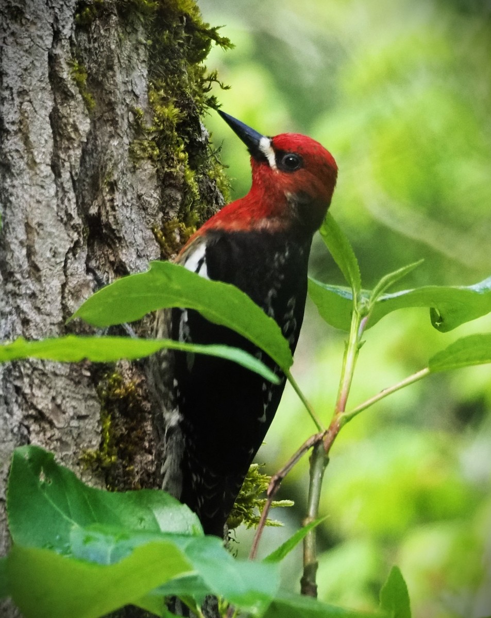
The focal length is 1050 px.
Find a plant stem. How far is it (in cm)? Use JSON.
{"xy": [325, 449], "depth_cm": 37.9}
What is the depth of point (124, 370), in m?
0.482
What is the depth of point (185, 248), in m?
0.529
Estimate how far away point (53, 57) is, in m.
0.483
